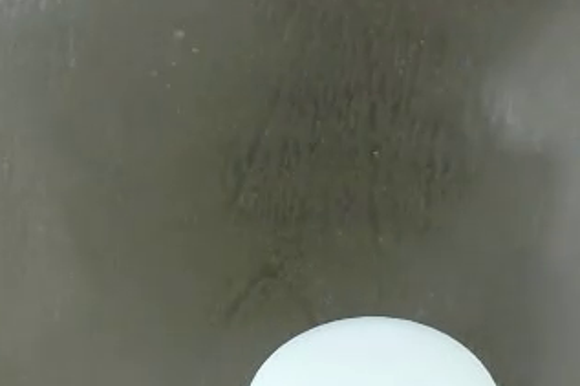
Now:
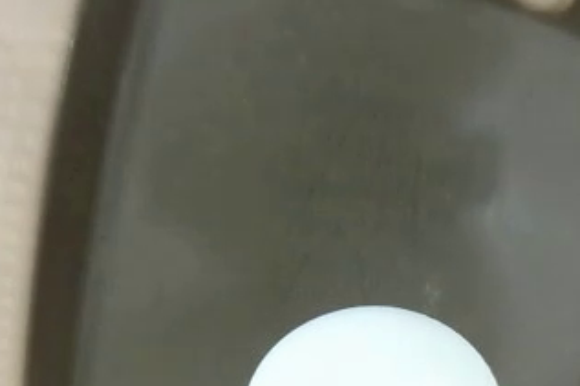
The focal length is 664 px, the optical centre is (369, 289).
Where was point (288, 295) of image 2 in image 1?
[217, 350]
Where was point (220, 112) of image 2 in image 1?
[83, 124]
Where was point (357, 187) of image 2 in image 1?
[288, 205]
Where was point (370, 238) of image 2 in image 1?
[316, 271]
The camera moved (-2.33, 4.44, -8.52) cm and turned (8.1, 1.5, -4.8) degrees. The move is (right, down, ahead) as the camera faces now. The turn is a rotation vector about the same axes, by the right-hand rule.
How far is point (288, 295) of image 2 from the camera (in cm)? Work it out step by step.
In image 1: (217, 350)
Lens distortion: small
With the camera's turn undone = (217, 350) rotated by (-8.1, -1.5, 4.8) degrees = (186, 433)
Parallax in y = 433 - 295 = 138 px
Pixels from centre = 433 - 289 = 144 px
Depth = (focal length * move down - pixels from centre * move ahead) / parallax = (664 * 4.44 - 144 * (-8.52)) / 138 = (2948.16 - (-1226.88)) / 138 = 4175.04 / 138 = 30.3 cm
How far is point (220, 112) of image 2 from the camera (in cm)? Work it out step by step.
In image 1: (83, 124)
Lens distortion: too large to triangulate
Estimated depth: about 26.8 cm
